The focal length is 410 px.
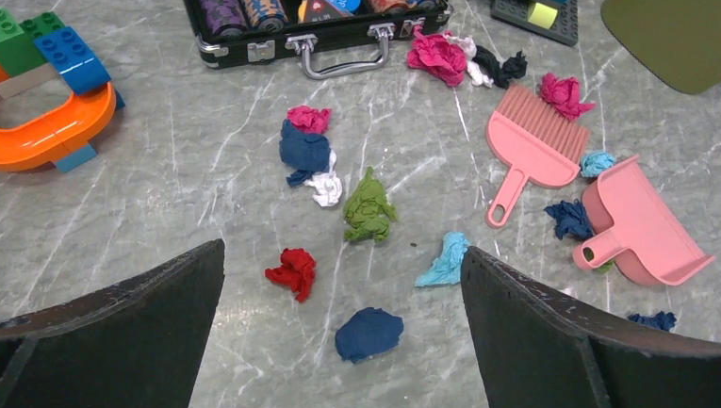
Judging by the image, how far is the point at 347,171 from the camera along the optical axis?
41.8 centimetres

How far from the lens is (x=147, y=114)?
15.56 inches

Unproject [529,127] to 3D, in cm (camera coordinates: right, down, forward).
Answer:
(20.0, -9.1, 48.3)

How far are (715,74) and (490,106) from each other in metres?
0.33

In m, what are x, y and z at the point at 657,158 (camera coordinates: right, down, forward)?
(0.382, -0.058, 0.520)

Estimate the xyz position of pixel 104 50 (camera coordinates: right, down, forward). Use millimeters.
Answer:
(-263, -157, 411)

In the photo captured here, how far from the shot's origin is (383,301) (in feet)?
1.23

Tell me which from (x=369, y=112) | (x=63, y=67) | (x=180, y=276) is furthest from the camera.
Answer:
(x=369, y=112)

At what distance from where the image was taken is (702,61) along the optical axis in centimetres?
53.6

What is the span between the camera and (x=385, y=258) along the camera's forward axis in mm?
391

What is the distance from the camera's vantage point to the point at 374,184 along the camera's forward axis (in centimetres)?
41.3

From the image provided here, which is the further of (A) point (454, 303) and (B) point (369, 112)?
(B) point (369, 112)

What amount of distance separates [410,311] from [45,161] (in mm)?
339

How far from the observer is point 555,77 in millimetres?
492

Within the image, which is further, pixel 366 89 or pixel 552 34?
pixel 552 34

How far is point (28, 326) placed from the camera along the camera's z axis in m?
0.07

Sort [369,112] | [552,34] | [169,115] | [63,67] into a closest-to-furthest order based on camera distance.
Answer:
[63,67] < [169,115] < [369,112] < [552,34]

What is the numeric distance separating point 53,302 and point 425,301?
313 millimetres

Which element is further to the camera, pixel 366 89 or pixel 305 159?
pixel 366 89

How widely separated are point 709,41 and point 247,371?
2.177 feet

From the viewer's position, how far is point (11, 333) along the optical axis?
0.07m

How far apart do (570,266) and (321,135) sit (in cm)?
29.5
